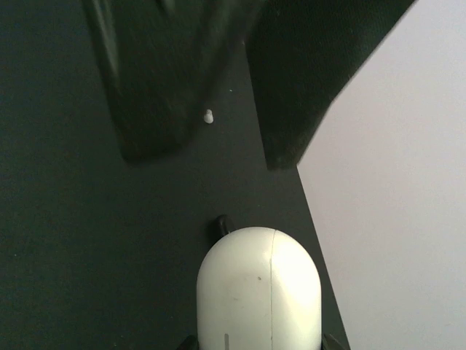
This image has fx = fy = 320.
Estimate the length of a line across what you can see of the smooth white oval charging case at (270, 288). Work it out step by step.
Actual size: about 4.0 cm
Endpoints: (196, 288), (321, 288)
Size in the image = 321 - 196 = 125 px
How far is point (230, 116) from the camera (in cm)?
65.5
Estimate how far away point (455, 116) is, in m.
0.59
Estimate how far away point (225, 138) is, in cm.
61.0
